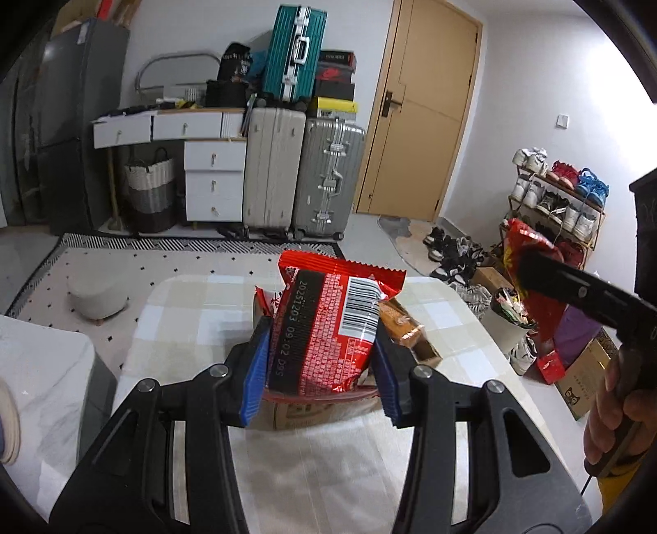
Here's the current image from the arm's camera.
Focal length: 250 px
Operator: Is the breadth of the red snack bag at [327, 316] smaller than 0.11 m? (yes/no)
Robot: yes
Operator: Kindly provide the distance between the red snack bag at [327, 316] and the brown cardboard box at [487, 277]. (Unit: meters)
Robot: My estimate is 2.04 m.
